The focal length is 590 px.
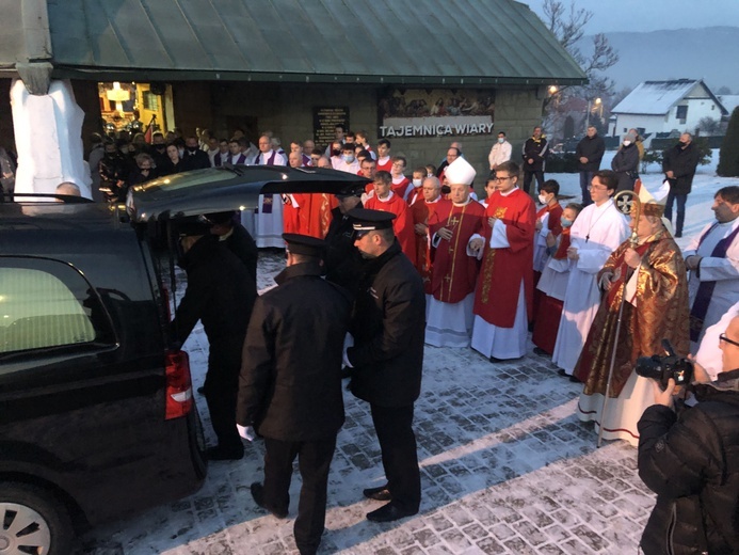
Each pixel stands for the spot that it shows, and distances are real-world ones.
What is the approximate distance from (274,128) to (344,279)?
30.0ft

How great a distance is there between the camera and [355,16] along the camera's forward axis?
44.3ft

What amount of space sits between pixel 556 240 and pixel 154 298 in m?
4.67

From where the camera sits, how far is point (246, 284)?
4.20 meters

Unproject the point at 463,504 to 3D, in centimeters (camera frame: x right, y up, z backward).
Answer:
(64, -154, -400)

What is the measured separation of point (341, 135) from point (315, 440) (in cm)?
1075

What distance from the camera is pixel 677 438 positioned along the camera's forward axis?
230 centimetres

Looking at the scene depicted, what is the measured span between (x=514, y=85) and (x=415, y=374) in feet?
45.4

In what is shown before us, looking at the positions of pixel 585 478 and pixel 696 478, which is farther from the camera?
pixel 585 478

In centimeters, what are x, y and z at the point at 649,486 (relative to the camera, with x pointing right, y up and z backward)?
(117, -87, -245)

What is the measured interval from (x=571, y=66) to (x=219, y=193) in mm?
15017

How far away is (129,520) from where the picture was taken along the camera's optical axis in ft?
12.4

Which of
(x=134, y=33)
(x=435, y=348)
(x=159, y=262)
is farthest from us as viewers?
(x=134, y=33)

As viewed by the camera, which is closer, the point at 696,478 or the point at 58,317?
the point at 696,478

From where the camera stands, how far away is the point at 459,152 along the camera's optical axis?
11.0m

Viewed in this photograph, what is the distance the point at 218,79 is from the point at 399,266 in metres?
8.36

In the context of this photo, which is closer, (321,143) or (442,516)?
(442,516)

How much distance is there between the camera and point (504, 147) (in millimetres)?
15430

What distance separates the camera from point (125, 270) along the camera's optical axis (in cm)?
312

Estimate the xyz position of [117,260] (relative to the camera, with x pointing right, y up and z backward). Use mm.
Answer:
(-1335, 88, -3113)

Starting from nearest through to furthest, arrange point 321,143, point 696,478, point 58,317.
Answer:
1. point 696,478
2. point 58,317
3. point 321,143

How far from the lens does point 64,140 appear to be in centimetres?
847

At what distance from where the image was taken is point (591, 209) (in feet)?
19.3
